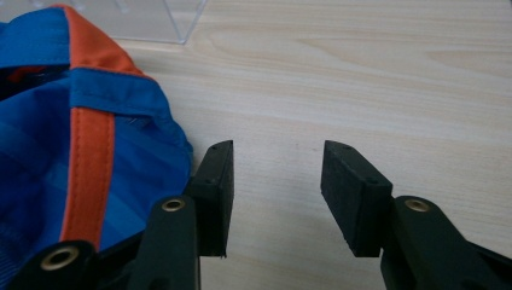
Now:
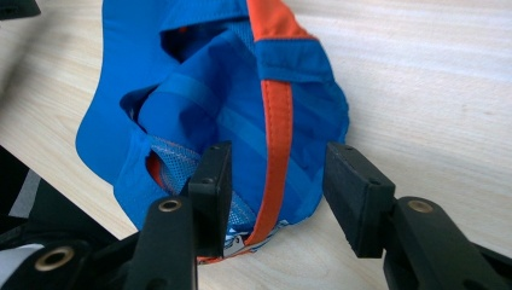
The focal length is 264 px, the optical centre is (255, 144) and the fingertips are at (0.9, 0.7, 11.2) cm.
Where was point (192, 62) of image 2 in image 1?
[7, 104]
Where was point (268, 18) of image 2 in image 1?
[94, 52]
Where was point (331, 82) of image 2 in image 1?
[167, 120]
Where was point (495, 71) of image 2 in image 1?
[314, 116]
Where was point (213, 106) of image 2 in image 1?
[36, 160]
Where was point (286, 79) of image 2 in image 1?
[108, 109]
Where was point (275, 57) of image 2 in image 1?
[96, 87]
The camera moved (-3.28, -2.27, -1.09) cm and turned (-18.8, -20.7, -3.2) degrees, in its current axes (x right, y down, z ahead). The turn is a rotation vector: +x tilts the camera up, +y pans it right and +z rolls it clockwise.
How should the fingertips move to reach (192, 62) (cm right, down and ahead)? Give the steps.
Match in image 1: (7, 104)
Lens distortion: small
Without the rotation = (7, 104) rotated by (18.8, 20.7, 3.2) degrees = (135, 17)
Shift in x = 135 − 192 = -57 px
Pixels from centre = 135 − 255 = -120 px
Depth = (focal length × move right − pixels from centre × move ahead) ÷ shift = (264 × (-3.28) − (-120) × (-1.09)) ÷ (-57) = (-865.92 − 130.8) ÷ (-57) = -996.72 ÷ (-57) = 17.5 cm
Right of the camera = (x − centre x) × depth ÷ focal length = (192 − 255) × 17.5 ÷ 264 = -4.2 cm
Down from the camera = (y − centre y) × depth ÷ focal length = (62 − 144) × 17.5 ÷ 264 = -5.4 cm
Offset = (right, down, depth) − fingertips = (-4.2, -5.4, 17.5) − (0.9, 0.7, 11.2) = (-5.1, -6.1, 6.3) cm
Would closing now pinch that exact spot? no
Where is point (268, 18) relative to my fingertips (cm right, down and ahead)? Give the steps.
Match in image 1: (94, 52)
Lens distortion: small
Without the rotation = (94, 52) rotated by (18.8, 20.7, 3.2) degrees = (197, -46)
Shift in x = 197 − 268 = -71 px
Pixels from centre = 197 − 255 = -58 px
Depth = (focal length × move right − pixels from centre × move ahead) ÷ shift = (264 × (-3.28) − (-58) × (-1.09)) ÷ (-71) = (-865.92 − 63.22) ÷ (-71) = -929.14 ÷ (-71) = 13.1 cm
Right of the camera = (x − centre x) × depth ÷ focal length = (268 − 255) × 13.1 ÷ 264 = 0.6 cm
Down from the camera = (y − centre y) × depth ÷ focal length = (18 − 144) × 13.1 ÷ 264 = -6.3 cm
Offset = (right, down, depth) − fingertips = (0.6, -6.3, 13.1) − (0.9, 0.7, 11.2) = (-0.3, -7.0, 1.9) cm
Would closing now pinch that exact spot? no
